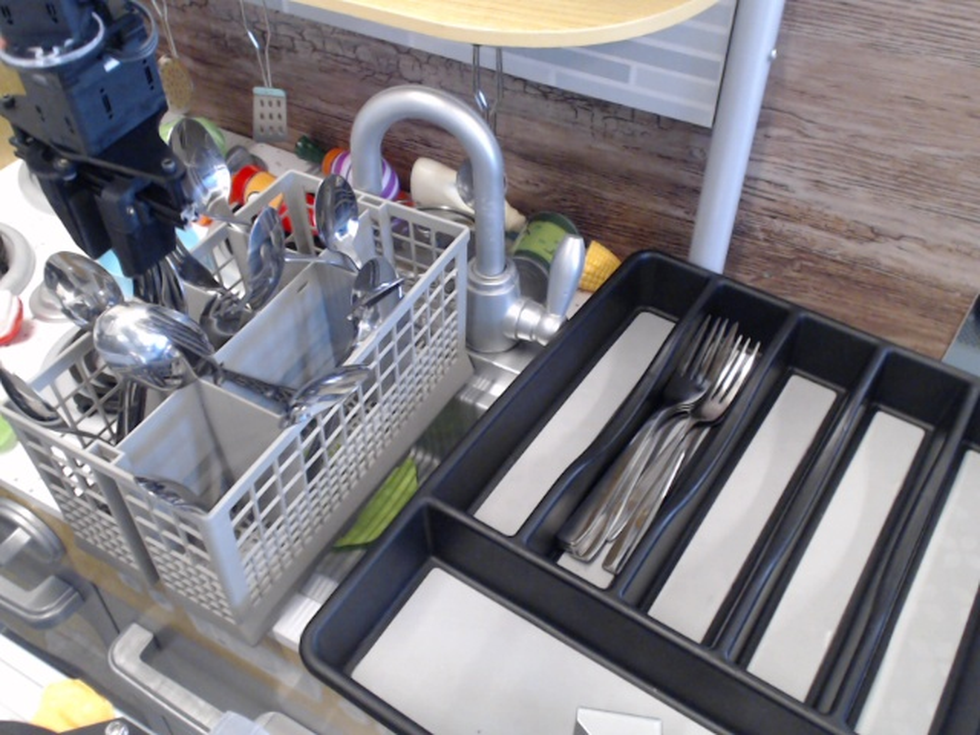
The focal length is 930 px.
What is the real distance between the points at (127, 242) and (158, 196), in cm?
2.7
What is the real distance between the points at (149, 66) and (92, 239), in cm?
9.1
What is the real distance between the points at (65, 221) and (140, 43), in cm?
9.3
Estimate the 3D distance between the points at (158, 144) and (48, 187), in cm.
6.1
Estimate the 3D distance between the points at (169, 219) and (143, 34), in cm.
7.4
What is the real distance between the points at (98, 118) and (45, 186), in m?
0.05
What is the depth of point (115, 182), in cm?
39.0
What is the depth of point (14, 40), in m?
0.34
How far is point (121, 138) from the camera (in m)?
0.39
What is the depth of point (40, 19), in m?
0.34
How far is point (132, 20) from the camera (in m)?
0.37
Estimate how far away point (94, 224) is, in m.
0.43
